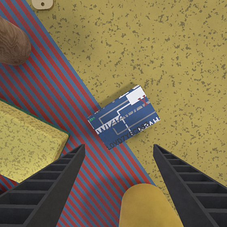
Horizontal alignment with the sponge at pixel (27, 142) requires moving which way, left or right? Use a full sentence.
In this image, the sponge at pixel (27, 142) sits on the gripper's left.
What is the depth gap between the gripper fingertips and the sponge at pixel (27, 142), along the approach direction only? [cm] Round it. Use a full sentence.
The approach depth from the fingertips to the sponge at pixel (27, 142) is about 1 centimeter.
